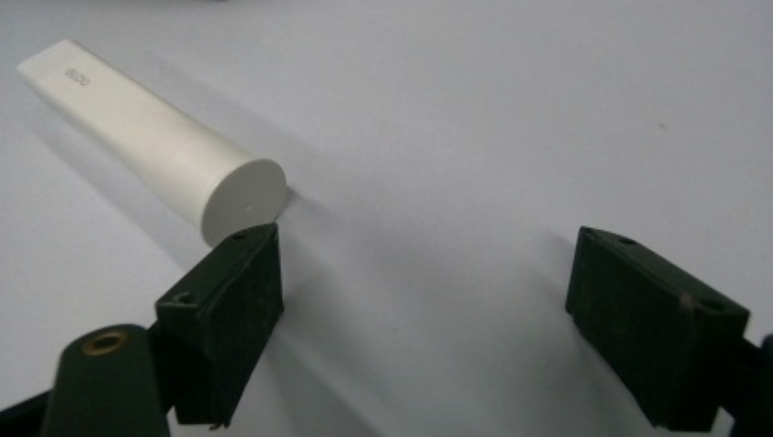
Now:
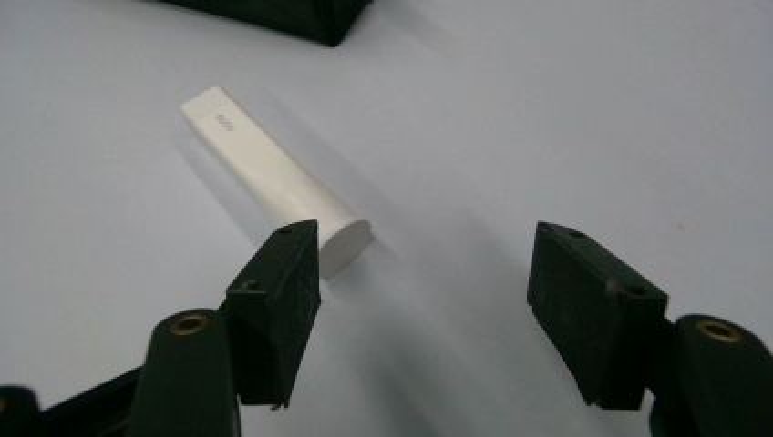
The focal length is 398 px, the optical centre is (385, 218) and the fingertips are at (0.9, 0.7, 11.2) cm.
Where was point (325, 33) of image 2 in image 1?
out of view
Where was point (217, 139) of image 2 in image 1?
[69, 98]
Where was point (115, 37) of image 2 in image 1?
out of view
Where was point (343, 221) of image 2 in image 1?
[236, 163]
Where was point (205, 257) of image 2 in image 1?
[72, 255]
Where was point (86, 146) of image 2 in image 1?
out of view
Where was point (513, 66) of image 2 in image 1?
out of view
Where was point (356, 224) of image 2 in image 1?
[255, 167]
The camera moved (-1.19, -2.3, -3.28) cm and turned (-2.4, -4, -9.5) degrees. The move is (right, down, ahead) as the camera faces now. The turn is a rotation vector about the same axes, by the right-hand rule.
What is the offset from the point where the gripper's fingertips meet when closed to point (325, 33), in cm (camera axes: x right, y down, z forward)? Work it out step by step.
Match in image 1: out of view, so can't triangulate
Depth by eye ≈ 19.3 cm
Right of the camera = (x - centre x) * depth / focal length = (325 - 385) * 19.3 / 398 = -2.9 cm
Down from the camera = (y - centre y) * depth / focal length = (33 - 218) * 19.3 / 398 = -9.0 cm
From the fingertips = (right, down, depth) - fingertips = (-2.9, -9.0, 19.3) - (0.9, 0.7, 11.2) = (-3.8, -9.7, 8.1) cm
Would the fingertips close on that exact spot? no
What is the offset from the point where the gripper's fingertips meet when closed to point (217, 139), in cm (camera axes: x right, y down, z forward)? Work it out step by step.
Match in image 1: (69, 98)
Lens distortion: small
With the camera's turn undone = (69, 98) rotated by (2.4, 4, 9.5) degrees = (132, 39)
Parallax in y = 39 - 139 = -100 px
Pixels from centre = 39 - 218 = -179 px
Depth = (focal length * move down - pixels from centre * move ahead) / parallax = (398 * (-2.3) - (-179) * (-3.28)) / (-100) = (-915.4 - 587.12) / (-100) = -1502.52 / (-100) = 15.0 cm
Right of the camera = (x - centre x) * depth / focal length = (217 - 385) * 15.0 / 398 = -6.3 cm
Down from the camera = (y - centre y) * depth / focal length = (139 - 218) * 15.0 / 398 = -3.0 cm
From the fingertips = (right, down, depth) - fingertips = (-6.3, -3.0, 15.0) - (0.9, 0.7, 11.2) = (-7.2, -3.7, 3.8) cm
Would the fingertips close on that exact spot? no
